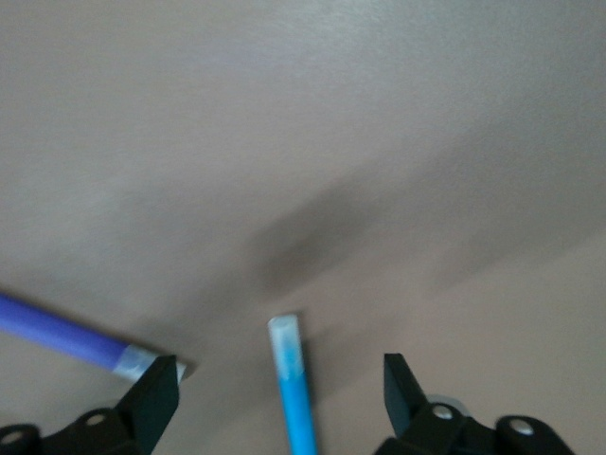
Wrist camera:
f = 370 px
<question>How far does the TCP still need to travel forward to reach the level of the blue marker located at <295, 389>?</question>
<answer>about 4.2 centimetres</answer>
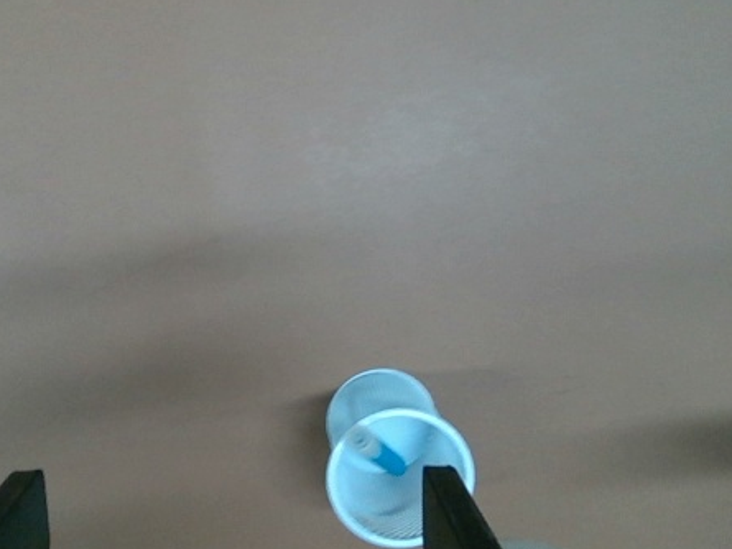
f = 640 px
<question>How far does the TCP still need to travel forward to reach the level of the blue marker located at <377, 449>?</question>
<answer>about 29.8 centimetres</answer>
